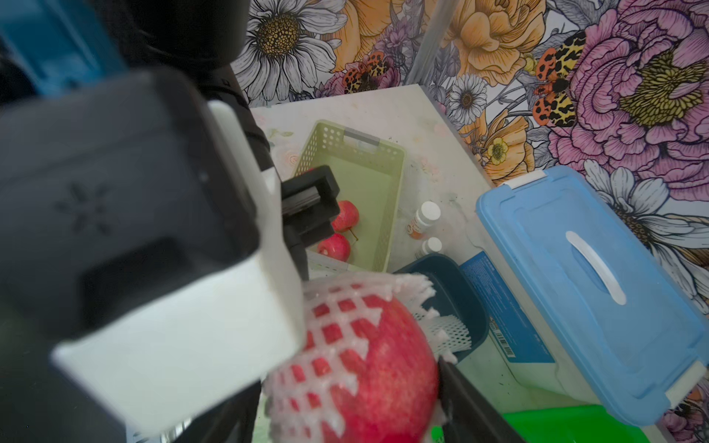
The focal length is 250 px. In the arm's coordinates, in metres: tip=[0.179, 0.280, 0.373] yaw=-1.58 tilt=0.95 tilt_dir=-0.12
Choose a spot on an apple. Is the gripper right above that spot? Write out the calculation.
Apple: pixel (333, 246)
Spot straight below the gripper: (349, 373)
Gap right in the image ≈ 0.017 m (as if seen from straight overhead; perspective puts the point's pixel left of the landing spot)
Gap up in the image ≈ 0.182 m
Image right, in the arm's axes = (cos(yaw), sin(yaw)) = (cos(-1.58), sin(-1.58)) = (-0.009, -1.000)
Image up, in the arm's axes = (-sin(yaw), cos(yaw)) = (1.000, -0.009)
Move = gap right · image right + gap up · image up = 0.017 · (-0.009, -1.000) + 0.182 · (1.000, -0.009) = (0.182, -0.019) m
New position = tip + move = (0.179, 0.280) + (0.182, -0.019) = (0.361, 0.261) m
Length of the move = √(0.182² + (-0.019)²) = 0.183 m
Lined up (within 0.02 m)? 0.183 ≥ 0.02, so no
